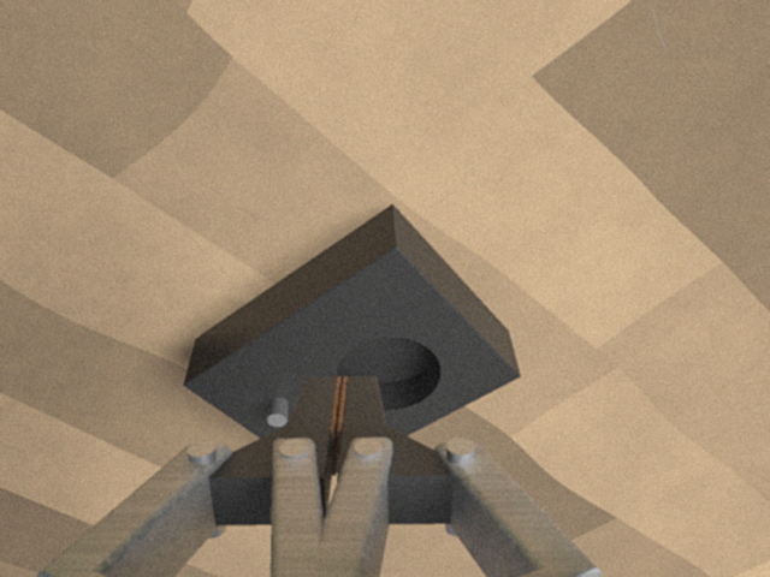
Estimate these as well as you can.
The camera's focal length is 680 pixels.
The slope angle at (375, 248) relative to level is 90 degrees.
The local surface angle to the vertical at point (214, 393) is 90 degrees.
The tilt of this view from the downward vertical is 39 degrees.
